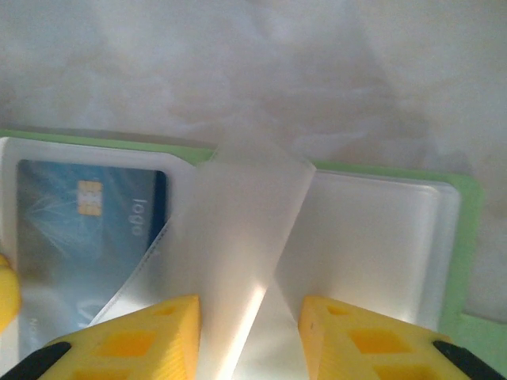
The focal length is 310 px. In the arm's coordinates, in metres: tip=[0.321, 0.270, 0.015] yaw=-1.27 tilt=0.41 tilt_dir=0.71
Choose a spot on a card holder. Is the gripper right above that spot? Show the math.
Card holder: pixel (469, 229)
Where the gripper would land: (255, 311)
Gap right in the picture ≈ 0.061 m
Gap up in the picture ≈ 0.025 m
Picture right, in the arm's axes = (cos(yaw), sin(yaw)) = (cos(-1.27), sin(-1.27)) = (0.296, -0.955)
Picture up, in the arm's axes = (-sin(yaw), cos(yaw)) = (0.955, 0.296)
Move = gap right × picture right + gap up × picture up = 0.061 × (0.296, -0.955) + 0.025 × (0.955, 0.296) = (0.042, -0.051) m
New position = tip + move = (0.321, 0.270) + (0.042, -0.051) = (0.363, 0.219) m
Length of the move = √(0.042² + (-0.051)²) = 0.066 m
Lined up (within 0.02 m)? 0.066 ≥ 0.02, so no
